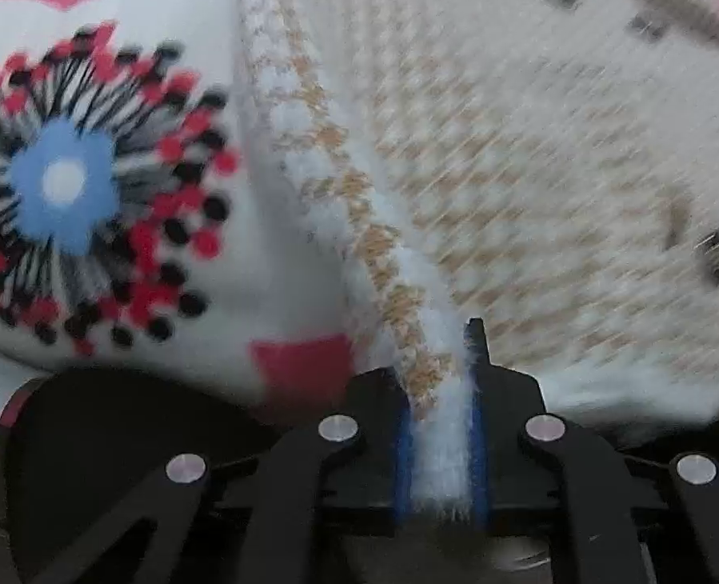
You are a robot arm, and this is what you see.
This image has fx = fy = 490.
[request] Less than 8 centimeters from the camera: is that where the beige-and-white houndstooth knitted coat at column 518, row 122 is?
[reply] No.
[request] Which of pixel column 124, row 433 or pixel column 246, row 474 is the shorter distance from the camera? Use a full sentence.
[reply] Between pixel column 124, row 433 and pixel column 246, row 474, the one more in the foreground is pixel column 246, row 474.
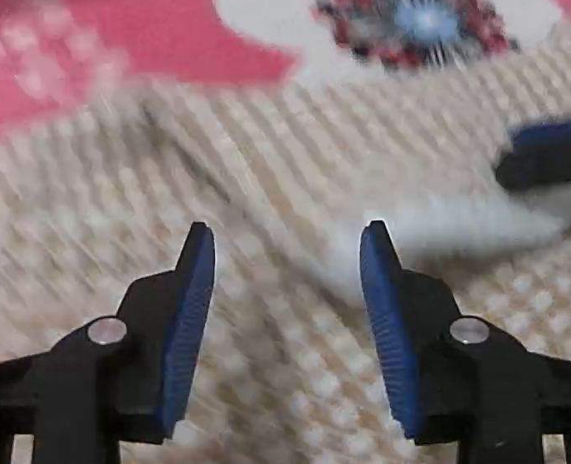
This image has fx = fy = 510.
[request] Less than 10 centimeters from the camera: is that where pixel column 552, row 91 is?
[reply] No.
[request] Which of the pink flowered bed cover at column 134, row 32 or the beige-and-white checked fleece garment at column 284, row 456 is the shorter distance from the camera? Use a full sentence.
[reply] Between the pink flowered bed cover at column 134, row 32 and the beige-and-white checked fleece garment at column 284, row 456, the one more in the foreground is the beige-and-white checked fleece garment.
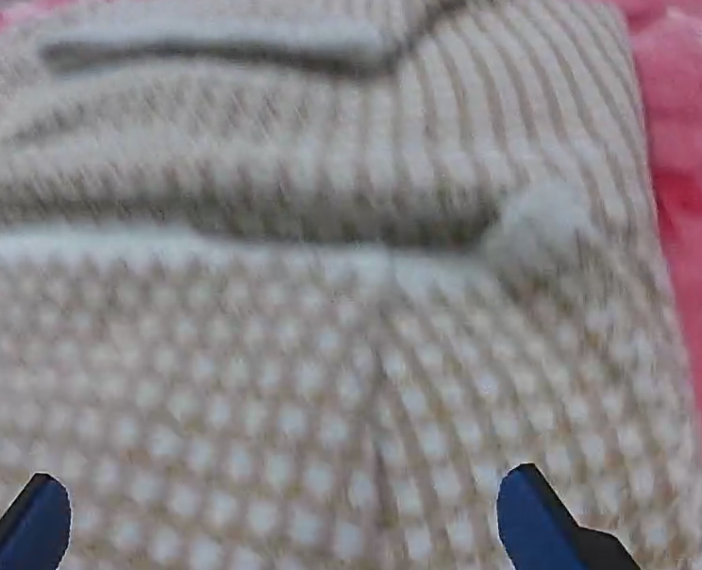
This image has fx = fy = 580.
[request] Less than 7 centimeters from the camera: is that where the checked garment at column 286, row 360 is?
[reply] No.
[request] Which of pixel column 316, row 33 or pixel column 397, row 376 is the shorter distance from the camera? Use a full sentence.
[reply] Between pixel column 316, row 33 and pixel column 397, row 376, the one more in the foreground is pixel column 397, row 376.
